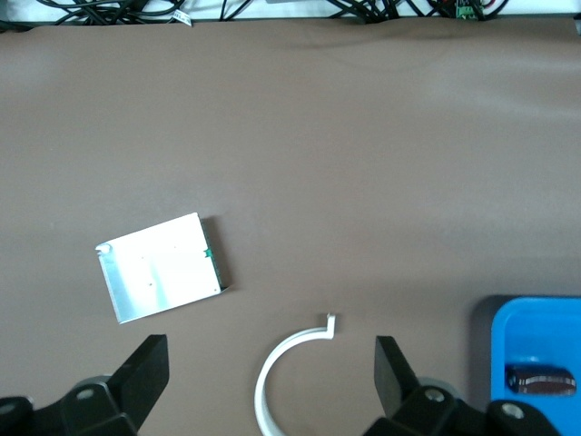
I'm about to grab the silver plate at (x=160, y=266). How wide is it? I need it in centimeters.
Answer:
13.3 cm.
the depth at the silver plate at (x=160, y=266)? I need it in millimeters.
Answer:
412 mm.
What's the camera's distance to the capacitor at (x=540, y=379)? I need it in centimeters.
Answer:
38.9 cm.
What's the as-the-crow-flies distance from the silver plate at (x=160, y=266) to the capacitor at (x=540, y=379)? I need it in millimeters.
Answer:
450 mm.
